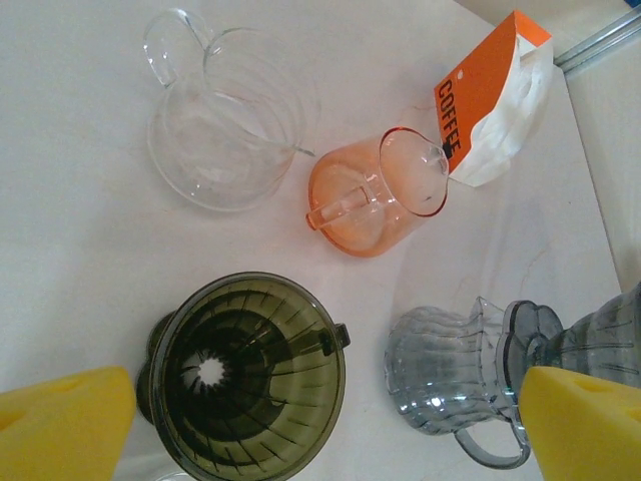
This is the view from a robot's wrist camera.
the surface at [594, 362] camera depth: 21.9 centimeters
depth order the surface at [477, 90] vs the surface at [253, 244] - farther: the surface at [477, 90]
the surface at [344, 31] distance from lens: 43.8 centimeters
